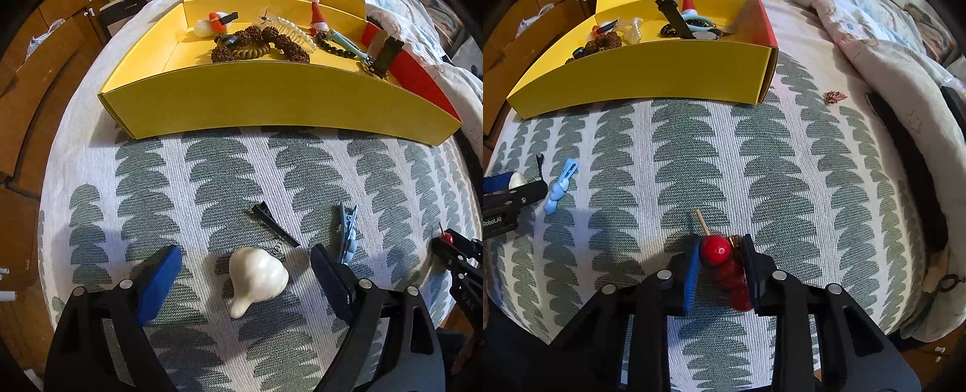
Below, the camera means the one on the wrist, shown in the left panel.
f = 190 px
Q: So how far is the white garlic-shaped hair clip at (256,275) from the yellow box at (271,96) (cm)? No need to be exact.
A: 10cm
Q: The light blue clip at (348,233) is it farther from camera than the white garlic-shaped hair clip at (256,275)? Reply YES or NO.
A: YES
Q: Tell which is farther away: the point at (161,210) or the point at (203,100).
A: the point at (161,210)
